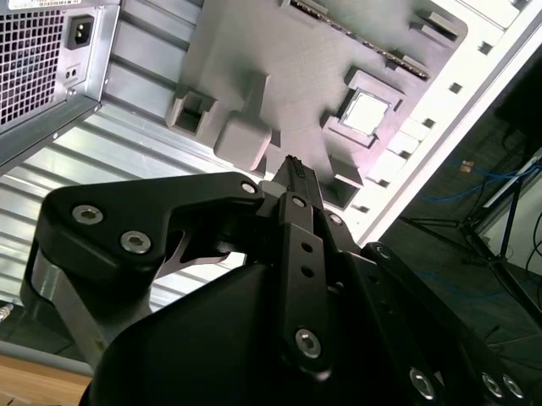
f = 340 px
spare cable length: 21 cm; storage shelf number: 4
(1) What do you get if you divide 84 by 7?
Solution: Dividing 84 by 7 gives 12.
(2) Report the point-to-point distance between pixel (435, 216) and the cpu at (363, 112). No need to be exact. Answer in a sentence.
Solution: It comes to 51 inches.
(3) Which is the more distant of pixel (83, 41) and the cpu at (363, 112)? Answer in a sentence.
Solution: The cpu at (363, 112), it's more distant.
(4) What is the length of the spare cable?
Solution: 21 cm
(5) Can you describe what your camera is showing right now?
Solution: A black gripper with metal screws reaches over a grey moulded surface holding a small square chip-like part, with a ridged metal surface and a metal box with a mesh grille and power socket to the left.
